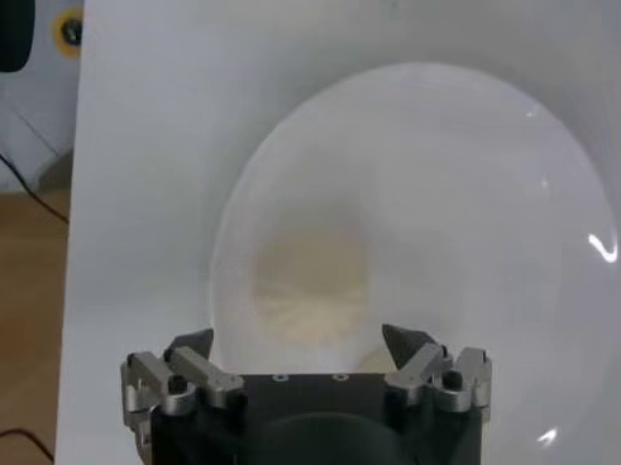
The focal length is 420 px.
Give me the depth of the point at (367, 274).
Around 31.2 cm.
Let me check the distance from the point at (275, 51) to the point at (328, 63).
I'd say 4.0 cm.
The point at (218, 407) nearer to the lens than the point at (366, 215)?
yep
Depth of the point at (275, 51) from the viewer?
It's 29.9 cm away.
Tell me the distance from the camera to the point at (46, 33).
70.7 cm or so.
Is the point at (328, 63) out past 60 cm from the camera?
nope
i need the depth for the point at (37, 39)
Approximately 70.3 cm.
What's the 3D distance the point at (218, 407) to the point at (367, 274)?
It comes to 18.5 cm.
